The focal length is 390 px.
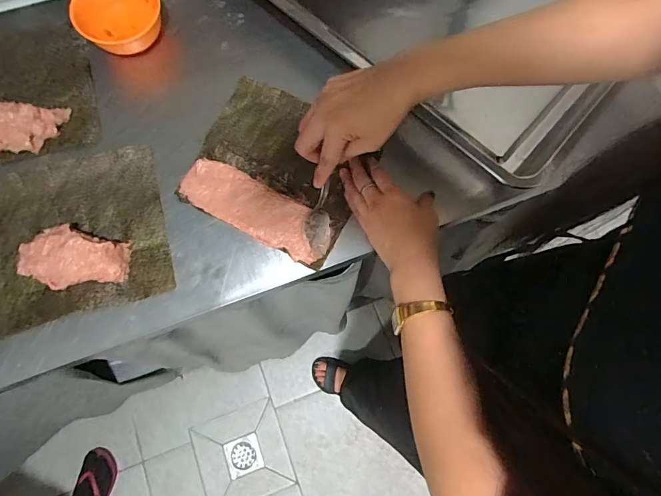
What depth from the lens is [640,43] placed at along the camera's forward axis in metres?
0.296

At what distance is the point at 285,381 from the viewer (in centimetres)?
122.8

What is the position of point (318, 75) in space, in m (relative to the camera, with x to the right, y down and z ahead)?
(-0.015, -0.226, 0.515)

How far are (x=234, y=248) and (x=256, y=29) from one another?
0.312m

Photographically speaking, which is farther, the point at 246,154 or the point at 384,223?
the point at 246,154

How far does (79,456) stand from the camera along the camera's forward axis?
3.663 feet

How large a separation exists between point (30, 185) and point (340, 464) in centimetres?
107.2

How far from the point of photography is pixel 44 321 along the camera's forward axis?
418mm

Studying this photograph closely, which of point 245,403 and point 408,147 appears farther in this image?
point 245,403

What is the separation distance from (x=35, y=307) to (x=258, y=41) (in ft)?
1.393

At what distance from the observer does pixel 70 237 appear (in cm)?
42.1

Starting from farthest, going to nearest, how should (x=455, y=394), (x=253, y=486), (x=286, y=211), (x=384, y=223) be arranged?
(x=253, y=486) → (x=286, y=211) → (x=384, y=223) → (x=455, y=394)

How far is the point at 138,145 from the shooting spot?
1.591ft

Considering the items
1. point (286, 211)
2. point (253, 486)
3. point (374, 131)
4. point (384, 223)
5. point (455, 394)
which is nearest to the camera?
point (455, 394)

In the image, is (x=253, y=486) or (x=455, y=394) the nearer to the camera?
(x=455, y=394)

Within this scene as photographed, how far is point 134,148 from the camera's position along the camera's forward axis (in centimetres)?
48.2

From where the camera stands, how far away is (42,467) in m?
1.080

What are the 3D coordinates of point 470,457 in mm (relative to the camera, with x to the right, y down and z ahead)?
(90, 136, 255)

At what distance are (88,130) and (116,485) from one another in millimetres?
1088

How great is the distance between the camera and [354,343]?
124.9 centimetres

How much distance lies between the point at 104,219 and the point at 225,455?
95.7 centimetres

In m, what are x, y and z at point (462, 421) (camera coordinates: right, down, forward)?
(0.092, 0.120, 0.273)

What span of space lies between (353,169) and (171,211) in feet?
0.721
